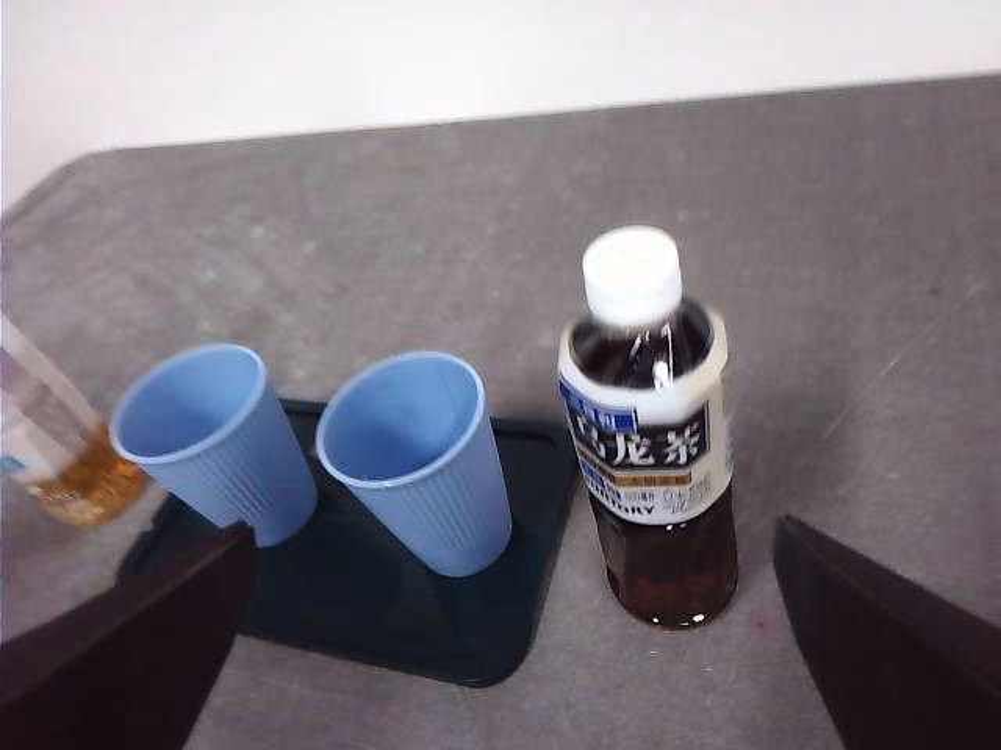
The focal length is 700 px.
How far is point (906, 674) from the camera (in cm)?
8.6
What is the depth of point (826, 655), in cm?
10.4
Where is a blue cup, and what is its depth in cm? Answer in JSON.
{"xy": [204, 422], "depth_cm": 41.7}
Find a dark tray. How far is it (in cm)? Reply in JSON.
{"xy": [341, 589], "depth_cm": 39.6}
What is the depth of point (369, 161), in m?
0.744
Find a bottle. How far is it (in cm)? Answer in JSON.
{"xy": [645, 360], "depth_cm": 23.6}
